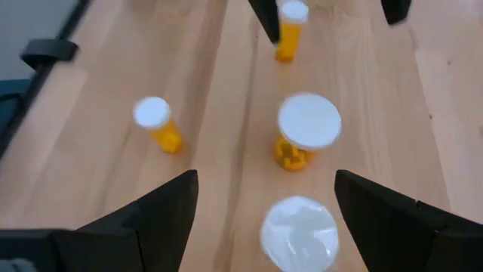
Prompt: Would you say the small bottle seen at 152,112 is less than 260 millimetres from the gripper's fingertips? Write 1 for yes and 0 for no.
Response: 1

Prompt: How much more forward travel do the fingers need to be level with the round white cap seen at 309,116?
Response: About 75 millimetres.

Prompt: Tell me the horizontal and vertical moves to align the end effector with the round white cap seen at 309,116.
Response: Right by 38 millimetres / up by 7 millimetres.

